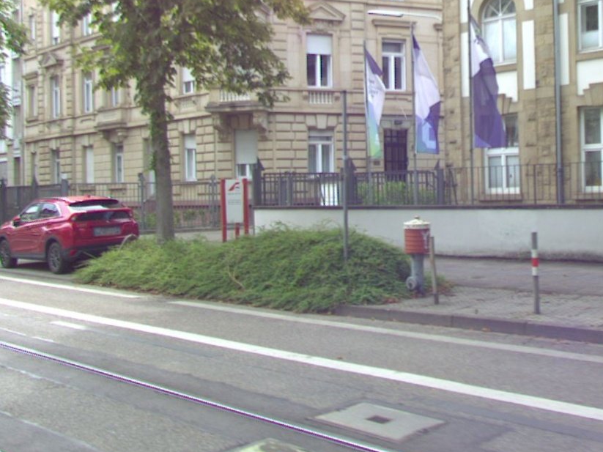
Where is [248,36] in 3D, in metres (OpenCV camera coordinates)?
(-1.11, -3.95, 15.76)

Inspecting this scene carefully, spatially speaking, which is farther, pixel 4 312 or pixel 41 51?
pixel 41 51

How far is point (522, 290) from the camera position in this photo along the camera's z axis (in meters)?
10.3

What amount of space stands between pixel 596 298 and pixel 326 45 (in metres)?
23.0

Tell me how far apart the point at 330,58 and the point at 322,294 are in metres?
21.5

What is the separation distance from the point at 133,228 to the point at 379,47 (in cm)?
1696

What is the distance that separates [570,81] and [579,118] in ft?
3.25

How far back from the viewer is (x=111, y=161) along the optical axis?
37210 millimetres

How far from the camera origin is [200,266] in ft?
42.3

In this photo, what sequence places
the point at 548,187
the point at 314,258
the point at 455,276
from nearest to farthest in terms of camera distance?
the point at 314,258 < the point at 455,276 < the point at 548,187

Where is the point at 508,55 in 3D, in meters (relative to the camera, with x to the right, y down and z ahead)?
(6.00, -4.79, 20.32)

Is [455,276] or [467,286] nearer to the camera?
[467,286]

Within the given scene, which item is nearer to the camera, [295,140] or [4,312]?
[4,312]

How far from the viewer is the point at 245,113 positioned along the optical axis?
2890 centimetres

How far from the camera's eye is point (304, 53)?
1180 inches

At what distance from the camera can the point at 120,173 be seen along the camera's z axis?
123 feet

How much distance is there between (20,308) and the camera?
11.9 meters

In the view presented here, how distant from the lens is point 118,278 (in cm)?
1427

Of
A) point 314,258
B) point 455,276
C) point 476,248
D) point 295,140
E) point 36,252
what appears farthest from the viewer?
point 295,140

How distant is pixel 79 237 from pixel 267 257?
617 centimetres

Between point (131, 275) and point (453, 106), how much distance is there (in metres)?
11.5

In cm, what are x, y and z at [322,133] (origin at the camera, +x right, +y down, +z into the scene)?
(94, -375, 3050)

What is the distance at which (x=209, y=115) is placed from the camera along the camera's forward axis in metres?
29.3
